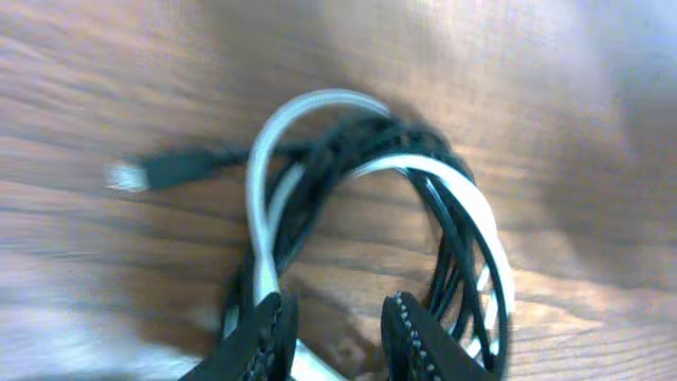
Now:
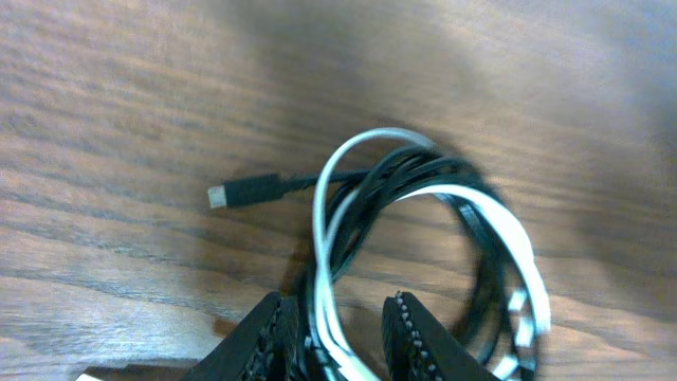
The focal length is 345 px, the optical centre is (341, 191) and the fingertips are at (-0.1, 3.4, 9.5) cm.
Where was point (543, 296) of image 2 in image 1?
[508, 274]
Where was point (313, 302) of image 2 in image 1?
[254, 295]
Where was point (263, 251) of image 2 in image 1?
[194, 240]
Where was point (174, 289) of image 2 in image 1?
[85, 290]
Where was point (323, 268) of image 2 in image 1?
[264, 259]
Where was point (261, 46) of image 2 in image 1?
out of view
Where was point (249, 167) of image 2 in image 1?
[171, 140]
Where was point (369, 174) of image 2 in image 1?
[316, 147]
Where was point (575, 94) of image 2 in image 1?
[543, 58]
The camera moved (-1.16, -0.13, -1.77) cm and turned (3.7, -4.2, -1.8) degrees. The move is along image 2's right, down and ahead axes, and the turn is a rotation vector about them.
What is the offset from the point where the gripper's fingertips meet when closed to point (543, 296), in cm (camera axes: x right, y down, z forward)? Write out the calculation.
In image 1: (508, 274)
Lens distortion: small, but there's too little parallax to triangulate reliably
Estimated depth ≈ 17.9 cm
Right of the camera ≈ 10.6 cm
Down from the camera ≈ 5.6 cm
Offset = (right, down, depth) - fingertips = (10.6, 5.6, 17.9) - (-0.1, 3.4, 9.5) = (10.7, 2.2, 8.4) cm
Would the fingertips close on that exact spot? no
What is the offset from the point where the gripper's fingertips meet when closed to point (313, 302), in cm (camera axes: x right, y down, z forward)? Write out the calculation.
In image 1: (254, 295)
Lens distortion: small
Corrected for the turn = (254, 295) rotated by (-3.7, 4.2, 1.8) degrees = (275, 315)
Parallax in x = 275 - 313 = -38 px
Pixels from centre = 275 - 341 = -66 px
Depth = (focal length * move right - pixels from centre * move ahead) / parallax = (345 * (-1.16) - (-66) * (-1.77)) / (-38) = (-400.2 - 116.82) / (-38) = -517.02 / (-38) = 13.6 cm
Right of the camera = (x - centre x) * depth / focal length = (313 - 341) * 13.6 / 345 = -1.1 cm
Down from the camera = (y - centre y) * depth / focal length = (302 - 191) * 13.6 / 345 = 4.4 cm
Offset = (right, down, depth) - fingertips = (-1.1, 4.4, 13.6) - (-0.1, 3.4, 9.5) = (-1.0, 1.0, 4.1) cm
Would the fingertips close on that exact spot? no
